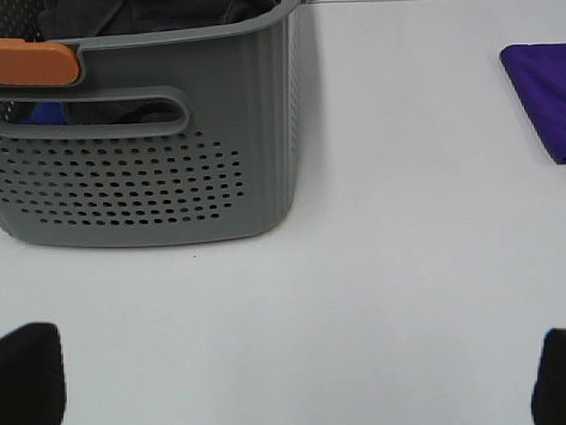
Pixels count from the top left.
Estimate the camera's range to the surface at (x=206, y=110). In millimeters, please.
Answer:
348mm.
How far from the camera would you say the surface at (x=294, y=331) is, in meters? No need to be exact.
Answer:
0.40m.
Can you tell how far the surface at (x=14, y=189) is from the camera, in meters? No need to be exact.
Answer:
0.41m.
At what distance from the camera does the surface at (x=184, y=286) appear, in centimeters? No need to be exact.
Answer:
43cm.
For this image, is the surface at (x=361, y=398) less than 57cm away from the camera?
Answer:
Yes.
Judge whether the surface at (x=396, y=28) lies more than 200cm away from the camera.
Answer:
No.
